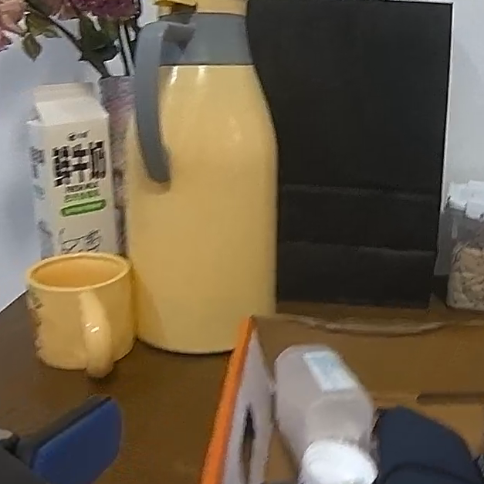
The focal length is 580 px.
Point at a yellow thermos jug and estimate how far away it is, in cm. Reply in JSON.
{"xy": [202, 205], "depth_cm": 46.7}
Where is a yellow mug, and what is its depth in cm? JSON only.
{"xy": [82, 313], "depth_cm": 42.5}
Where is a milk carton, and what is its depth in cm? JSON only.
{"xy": [71, 174], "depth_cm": 54.5}
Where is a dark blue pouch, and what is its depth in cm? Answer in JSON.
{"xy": [426, 468], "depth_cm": 29.3}
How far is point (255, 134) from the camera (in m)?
0.480
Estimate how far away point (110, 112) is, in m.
0.569
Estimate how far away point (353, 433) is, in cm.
32.3
